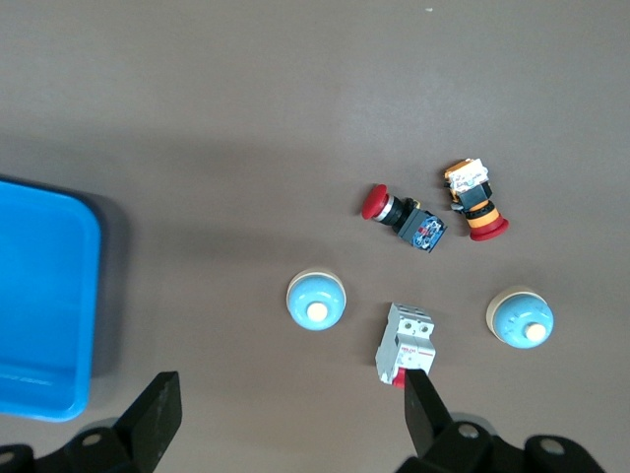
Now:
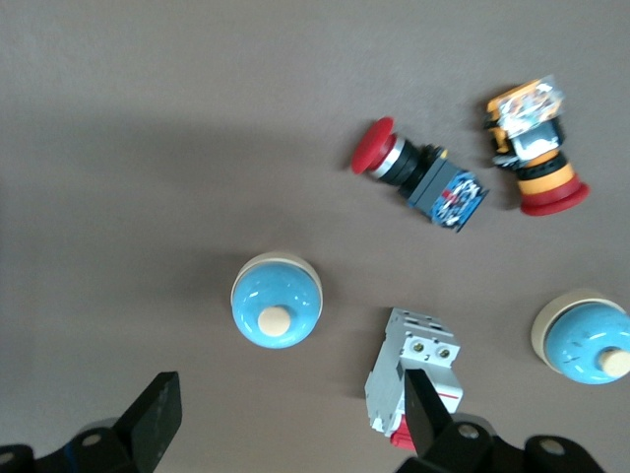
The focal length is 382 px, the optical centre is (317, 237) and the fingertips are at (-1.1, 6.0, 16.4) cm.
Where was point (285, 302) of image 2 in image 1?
[323, 300]
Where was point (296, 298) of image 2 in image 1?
[330, 297]
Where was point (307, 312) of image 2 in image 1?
[337, 307]
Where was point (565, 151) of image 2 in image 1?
[492, 201]
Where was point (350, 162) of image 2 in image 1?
[361, 211]
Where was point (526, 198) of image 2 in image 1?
[472, 230]
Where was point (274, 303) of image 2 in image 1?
[316, 301]
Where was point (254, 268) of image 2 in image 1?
[302, 279]
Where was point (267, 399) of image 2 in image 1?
[309, 367]
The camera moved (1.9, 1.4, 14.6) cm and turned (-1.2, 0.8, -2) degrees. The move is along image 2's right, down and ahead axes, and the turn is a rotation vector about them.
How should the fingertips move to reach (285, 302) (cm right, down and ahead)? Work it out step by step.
Same point in image 1: (323, 300)
Lens distortion: small
Without the rotation = (323, 300) rotated by (1.2, -0.8, 2) degrees = (316, 292)
Shift in x = 316 - 285 = 31 px
Pixels from centre = 316 - 317 = -1 px
Depth = (focal length * move right - pixels from centre * move ahead) / shift = (382 * 1.9 - (-1) * 14.6) / 31 = (725.8 - (-14.6)) / 31 = 740.4 / 31 = 23.9 cm
Right of the camera = (x - centre x) * depth / focal length = (285 - 317) * 23.9 / 382 = -2.0 cm
Down from the camera = (y - centre y) * depth / focal length = (302 - 237) * 23.9 / 382 = 4.1 cm
Offset = (right, down, depth) - fingertips = (-2.0, 4.1, 23.9) - (-1.1, 6.0, 16.4) = (-0.9, -1.9, 7.5) cm
Between the fingers? no
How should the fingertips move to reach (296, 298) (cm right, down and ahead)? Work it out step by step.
Same point in image 1: (330, 297)
Lens distortion: small
Without the rotation = (330, 297) rotated by (1.2, -0.8, 2) degrees = (323, 289)
Shift in x = 323 - 296 = 27 px
Pixels from centre = 323 - 317 = 6 px
Depth = (focal length * move right - pixels from centre * move ahead) / shift = (382 * 1.9 - 6 * 14.6) / 27 = (725.8 - 87.6) / 27 = 638.2 / 27 = 23.6 cm
Right of the camera = (x - centre x) * depth / focal length = (296 - 317) * 23.6 / 382 = -1.3 cm
Down from the camera = (y - centre y) * depth / focal length = (298 - 237) * 23.6 / 382 = 3.8 cm
Offset = (right, down, depth) - fingertips = (-1.3, 3.8, 23.6) - (-1.1, 6.0, 16.4) = (-0.2, -2.2, 7.2) cm
Between the fingers? no
